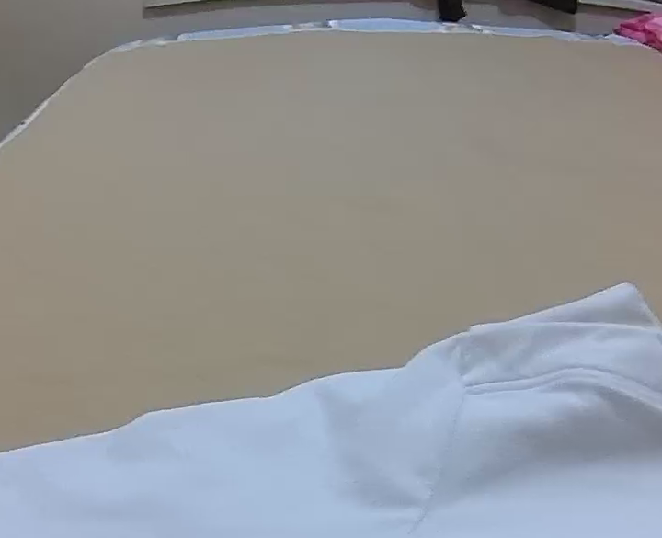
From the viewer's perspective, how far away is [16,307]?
35.8cm

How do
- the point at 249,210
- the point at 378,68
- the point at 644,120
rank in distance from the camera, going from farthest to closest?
1. the point at 378,68
2. the point at 644,120
3. the point at 249,210

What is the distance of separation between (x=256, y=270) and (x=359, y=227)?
82 mm

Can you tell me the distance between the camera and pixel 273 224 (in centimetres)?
43.9

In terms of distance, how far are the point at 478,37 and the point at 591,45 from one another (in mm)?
237

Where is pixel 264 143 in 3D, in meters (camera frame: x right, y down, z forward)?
(-0.057, -0.111, 0.594)

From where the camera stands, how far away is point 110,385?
0.290m

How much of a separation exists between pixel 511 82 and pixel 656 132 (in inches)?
9.04

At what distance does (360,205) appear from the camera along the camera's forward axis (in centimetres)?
46.9

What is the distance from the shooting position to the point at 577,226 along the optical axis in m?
0.450

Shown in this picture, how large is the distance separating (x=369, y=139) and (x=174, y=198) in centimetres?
19.6

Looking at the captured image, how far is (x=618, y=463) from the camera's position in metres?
0.214

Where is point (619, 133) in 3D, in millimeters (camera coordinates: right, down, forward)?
(300, -152, 667)

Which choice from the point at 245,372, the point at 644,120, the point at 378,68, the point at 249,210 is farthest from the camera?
the point at 378,68

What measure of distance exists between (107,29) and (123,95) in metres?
1.251

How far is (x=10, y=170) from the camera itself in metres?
0.590

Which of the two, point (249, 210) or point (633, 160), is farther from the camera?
point (633, 160)

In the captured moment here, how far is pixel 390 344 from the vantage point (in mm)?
317

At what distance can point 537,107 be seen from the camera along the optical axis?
74.8cm

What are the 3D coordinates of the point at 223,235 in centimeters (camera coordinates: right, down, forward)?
(-6.6, -2.1, 42.4)

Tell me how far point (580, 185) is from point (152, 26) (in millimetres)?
1697

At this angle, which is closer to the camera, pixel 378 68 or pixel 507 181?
pixel 507 181

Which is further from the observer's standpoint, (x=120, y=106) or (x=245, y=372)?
(x=120, y=106)
